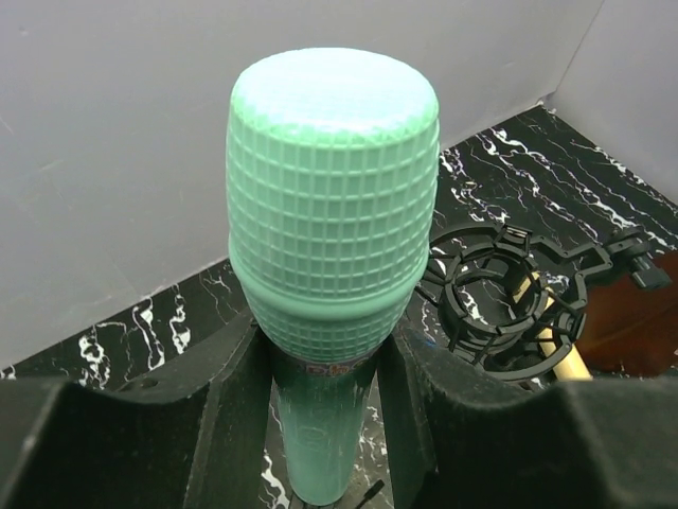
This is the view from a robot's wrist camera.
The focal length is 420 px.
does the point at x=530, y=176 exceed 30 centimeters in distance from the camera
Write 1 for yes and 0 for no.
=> 1
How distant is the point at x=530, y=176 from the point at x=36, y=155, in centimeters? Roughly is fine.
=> Straight line: 65 centimeters.
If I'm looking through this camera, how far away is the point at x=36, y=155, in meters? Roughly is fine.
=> Around 0.35 meters.
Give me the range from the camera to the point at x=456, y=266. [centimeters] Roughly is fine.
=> Maybe 22 centimeters.
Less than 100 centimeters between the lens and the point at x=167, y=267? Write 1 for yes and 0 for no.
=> 1
